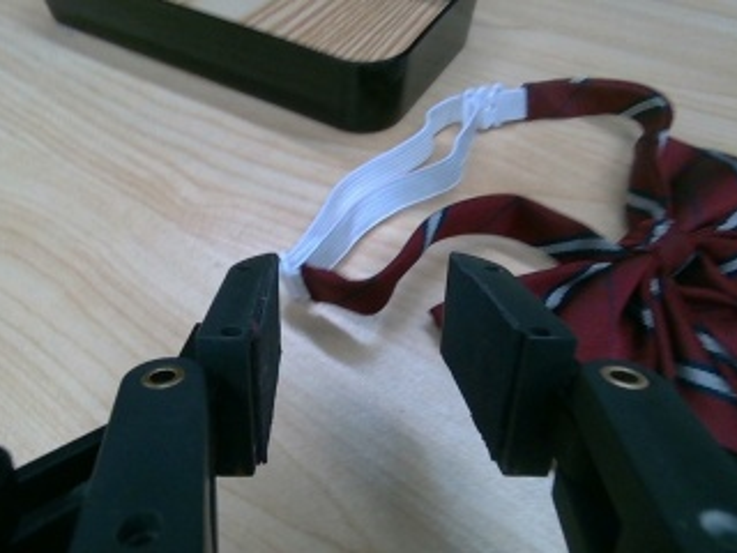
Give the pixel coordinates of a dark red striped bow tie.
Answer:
(694,247)

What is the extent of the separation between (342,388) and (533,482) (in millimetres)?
52

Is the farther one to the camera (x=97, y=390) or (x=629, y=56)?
(x=629, y=56)

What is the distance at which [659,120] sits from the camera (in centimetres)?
18.3

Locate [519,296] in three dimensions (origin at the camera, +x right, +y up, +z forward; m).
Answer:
(0.024, -0.003, 0.083)

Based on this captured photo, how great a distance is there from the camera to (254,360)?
71 millimetres

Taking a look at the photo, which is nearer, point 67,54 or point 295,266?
point 295,266

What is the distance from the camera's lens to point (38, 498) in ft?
0.187

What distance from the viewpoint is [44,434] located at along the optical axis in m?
0.122

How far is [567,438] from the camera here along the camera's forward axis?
7.2 cm

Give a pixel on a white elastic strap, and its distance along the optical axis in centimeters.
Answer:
(385, 192), 16.8 centimeters

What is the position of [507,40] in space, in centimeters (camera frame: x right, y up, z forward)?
(6.3, 10.9, 23.6)

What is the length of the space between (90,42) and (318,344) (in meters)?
0.196

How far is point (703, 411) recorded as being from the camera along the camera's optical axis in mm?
128

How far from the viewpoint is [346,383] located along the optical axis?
0.135 metres

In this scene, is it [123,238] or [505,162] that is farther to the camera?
[505,162]

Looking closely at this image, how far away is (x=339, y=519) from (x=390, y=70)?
0.140 m

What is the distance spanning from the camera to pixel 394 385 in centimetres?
13.6
